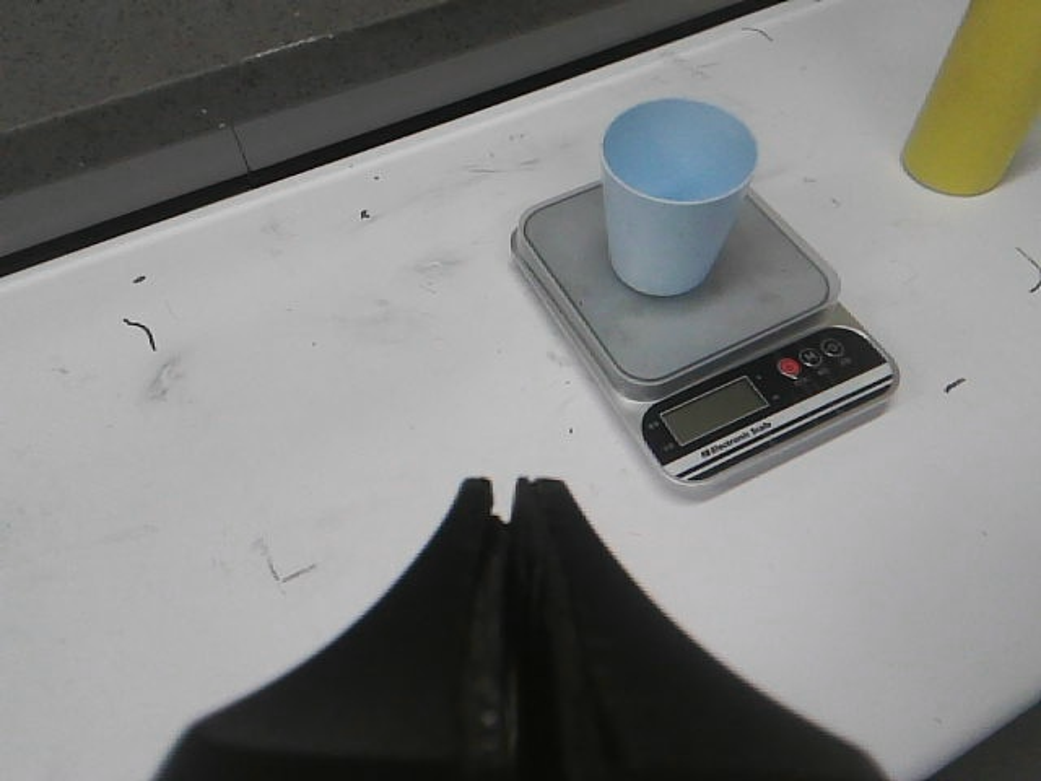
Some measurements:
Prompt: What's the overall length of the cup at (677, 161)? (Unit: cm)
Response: That's around 9.9 centimeters.

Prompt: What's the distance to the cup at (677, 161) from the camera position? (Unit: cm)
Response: 42.6 centimeters.

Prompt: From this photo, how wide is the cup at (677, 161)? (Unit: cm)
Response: Probably around 6.6 centimeters.

